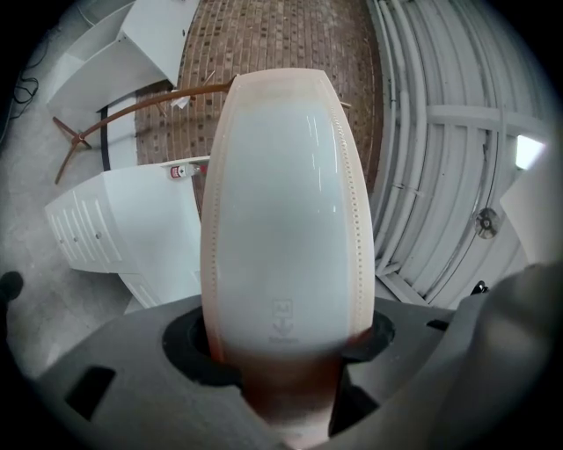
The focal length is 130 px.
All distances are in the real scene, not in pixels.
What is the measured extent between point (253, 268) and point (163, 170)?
32.18 inches

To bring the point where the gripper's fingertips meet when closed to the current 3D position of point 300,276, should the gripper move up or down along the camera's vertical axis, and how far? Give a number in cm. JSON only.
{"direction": "up", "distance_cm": 2.7}

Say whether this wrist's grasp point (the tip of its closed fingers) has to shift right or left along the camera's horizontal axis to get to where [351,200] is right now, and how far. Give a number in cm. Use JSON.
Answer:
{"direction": "right", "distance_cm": 3.2}

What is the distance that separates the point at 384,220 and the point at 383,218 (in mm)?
145

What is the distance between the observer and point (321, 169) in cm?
7.3

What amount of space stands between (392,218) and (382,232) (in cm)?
17.9

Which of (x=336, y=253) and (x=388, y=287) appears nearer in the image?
(x=336, y=253)

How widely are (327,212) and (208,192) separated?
7.0 centimetres

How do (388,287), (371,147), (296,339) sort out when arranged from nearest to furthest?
(296,339) → (371,147) → (388,287)

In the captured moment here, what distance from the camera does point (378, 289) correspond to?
53.36 inches

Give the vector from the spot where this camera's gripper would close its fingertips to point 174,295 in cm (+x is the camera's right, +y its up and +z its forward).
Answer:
(-58.6, -33.3, 43.8)

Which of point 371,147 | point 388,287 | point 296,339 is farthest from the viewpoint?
point 388,287

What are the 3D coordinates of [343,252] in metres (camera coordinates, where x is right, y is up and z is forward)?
(0.032, -0.015, 0.065)

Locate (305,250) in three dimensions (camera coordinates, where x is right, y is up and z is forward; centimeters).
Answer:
(1.2, -1.3, 6.5)

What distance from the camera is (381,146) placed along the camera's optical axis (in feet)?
3.493

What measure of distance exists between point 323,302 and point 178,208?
2.990 feet

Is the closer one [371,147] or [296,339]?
[296,339]

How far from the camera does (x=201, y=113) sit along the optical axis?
64.5 centimetres

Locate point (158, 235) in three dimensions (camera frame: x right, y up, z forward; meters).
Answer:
(-0.594, -0.053, 0.505)

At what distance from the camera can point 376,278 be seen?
149.6 centimetres

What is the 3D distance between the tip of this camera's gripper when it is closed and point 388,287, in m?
1.906

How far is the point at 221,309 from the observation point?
62 millimetres

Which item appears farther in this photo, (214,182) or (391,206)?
(391,206)

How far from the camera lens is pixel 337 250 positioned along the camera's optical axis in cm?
6.5

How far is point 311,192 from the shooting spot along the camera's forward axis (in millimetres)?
71

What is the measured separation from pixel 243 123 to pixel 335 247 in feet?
0.334

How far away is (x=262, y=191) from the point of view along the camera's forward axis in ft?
0.234
